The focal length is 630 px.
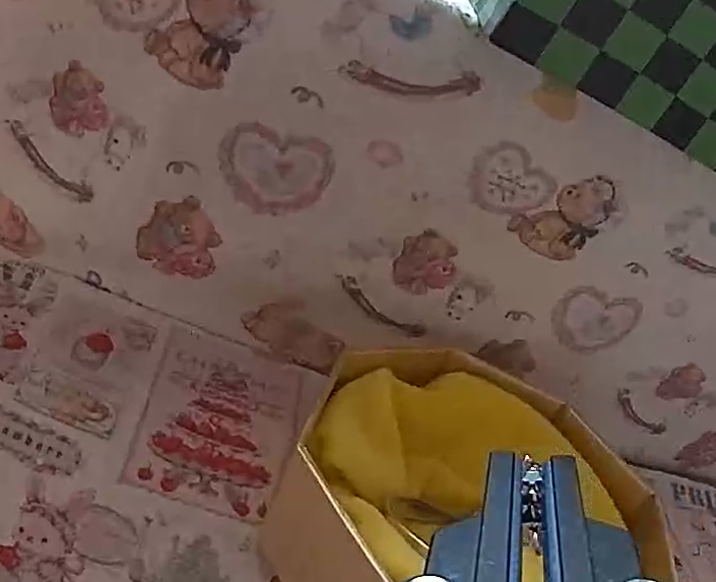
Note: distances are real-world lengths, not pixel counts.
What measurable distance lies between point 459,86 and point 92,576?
0.563ft

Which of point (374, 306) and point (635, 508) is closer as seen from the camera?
point (635, 508)

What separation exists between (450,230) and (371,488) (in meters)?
0.09

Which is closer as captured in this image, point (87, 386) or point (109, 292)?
point (87, 386)

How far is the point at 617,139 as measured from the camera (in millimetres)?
181

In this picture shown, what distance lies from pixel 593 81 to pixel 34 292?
0.20 m

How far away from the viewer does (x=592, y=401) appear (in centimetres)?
25.5

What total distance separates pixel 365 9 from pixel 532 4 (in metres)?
0.05

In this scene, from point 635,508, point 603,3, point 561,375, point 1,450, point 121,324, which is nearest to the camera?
point 603,3

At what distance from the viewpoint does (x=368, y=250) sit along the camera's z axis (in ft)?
0.70

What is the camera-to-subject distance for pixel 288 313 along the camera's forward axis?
0.749 ft

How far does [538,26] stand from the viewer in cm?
14.3

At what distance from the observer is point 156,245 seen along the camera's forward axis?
8.34 inches

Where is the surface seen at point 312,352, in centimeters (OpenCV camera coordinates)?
(-1.8, 2.3, 23.9)

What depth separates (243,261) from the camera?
8.49 inches

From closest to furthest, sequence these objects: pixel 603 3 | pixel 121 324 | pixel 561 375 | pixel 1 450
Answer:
pixel 603 3, pixel 1 450, pixel 121 324, pixel 561 375

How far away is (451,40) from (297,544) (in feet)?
0.47

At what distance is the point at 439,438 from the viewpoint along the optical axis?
20.7 cm

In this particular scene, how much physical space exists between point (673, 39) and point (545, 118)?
0.05 meters

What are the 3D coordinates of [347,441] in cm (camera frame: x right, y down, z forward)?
(-0.4, 4.4, 18.0)

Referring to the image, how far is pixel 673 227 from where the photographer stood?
20.0cm

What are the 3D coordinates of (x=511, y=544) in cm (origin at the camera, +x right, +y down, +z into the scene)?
(2.3, 4.1, 9.2)
